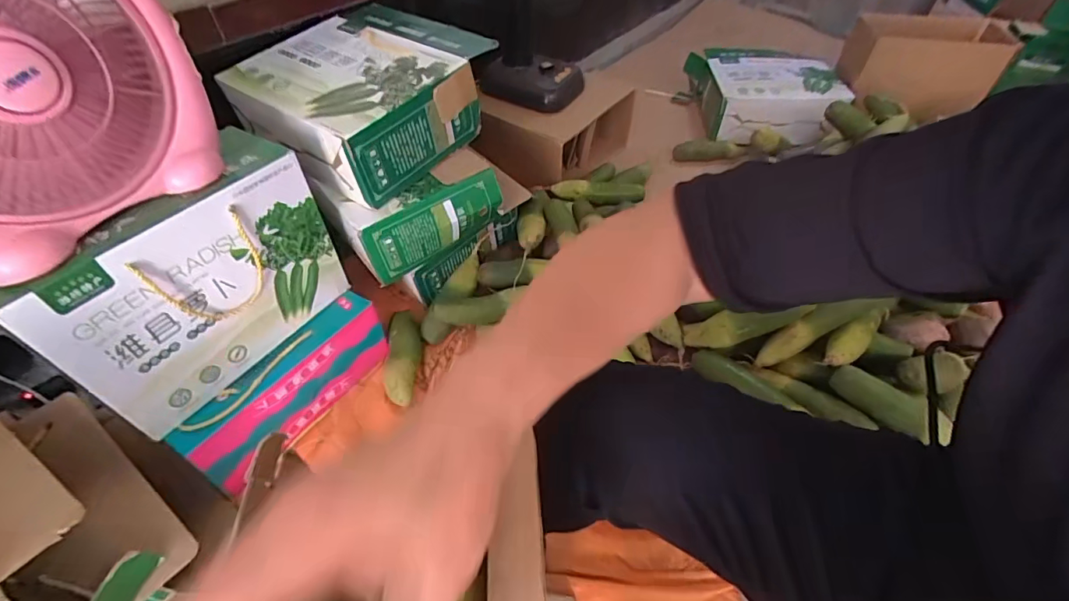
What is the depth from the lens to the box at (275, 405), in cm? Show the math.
Edge pixels: (197, 468), (377, 314)
Real span across the view ≈ 38.6 cm
Span in the image = √((377 − 197)² + (468 − 314)²) = 237 px
Focal length ≈ 470 px
Depth = focal length × real span ÷ span in the image = 470 × 38.6 ÷ 237 = 76.5 cm
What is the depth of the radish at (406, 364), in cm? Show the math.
Edge pixels: (409, 312), (398, 406)
Real span across the view ≈ 17.3 cm
Span in the image = √((409 − 398)² + (406 − 312)²) = 95 px
Depth = focal length × real span ÷ span in the image = 470 × 17.3 ÷ 95 = 85.6 cm
